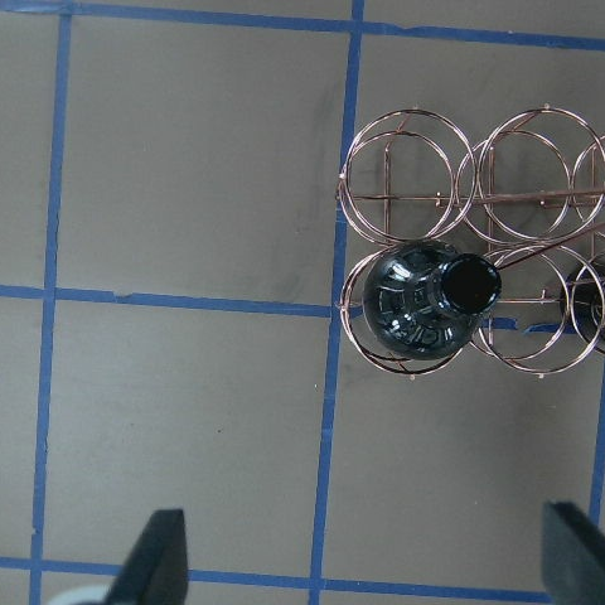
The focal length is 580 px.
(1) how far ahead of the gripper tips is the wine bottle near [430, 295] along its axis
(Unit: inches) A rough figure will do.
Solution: roughly 5 in
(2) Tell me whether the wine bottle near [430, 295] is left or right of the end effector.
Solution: right
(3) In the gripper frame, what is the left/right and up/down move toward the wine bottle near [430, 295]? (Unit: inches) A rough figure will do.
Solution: right 2 in, then up 2 in
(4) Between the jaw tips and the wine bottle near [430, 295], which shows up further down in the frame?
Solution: the jaw tips
